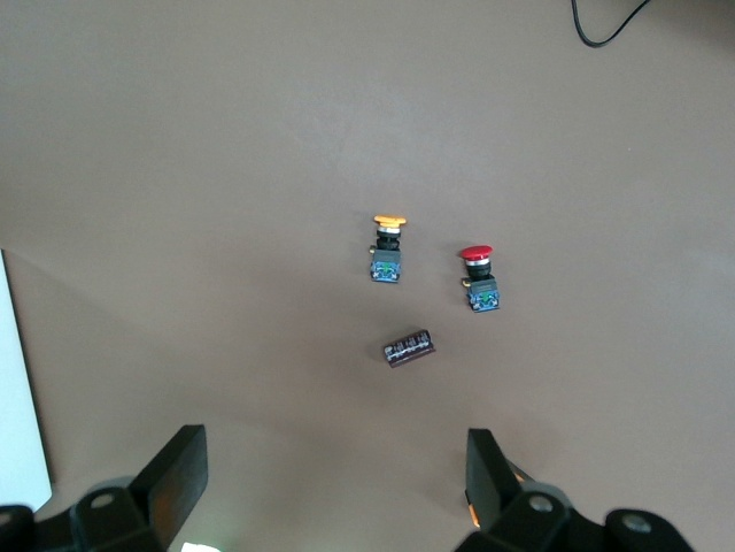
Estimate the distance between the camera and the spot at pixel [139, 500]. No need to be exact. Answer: 114mm.
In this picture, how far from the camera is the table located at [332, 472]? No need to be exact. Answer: 618mm.
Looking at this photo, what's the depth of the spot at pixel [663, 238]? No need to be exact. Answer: 562mm.
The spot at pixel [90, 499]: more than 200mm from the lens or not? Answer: No.
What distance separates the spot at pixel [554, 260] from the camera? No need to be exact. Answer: 568mm.
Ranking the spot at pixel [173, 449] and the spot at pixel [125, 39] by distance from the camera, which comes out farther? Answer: The spot at pixel [125, 39].
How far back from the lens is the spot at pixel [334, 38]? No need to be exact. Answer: 526mm.
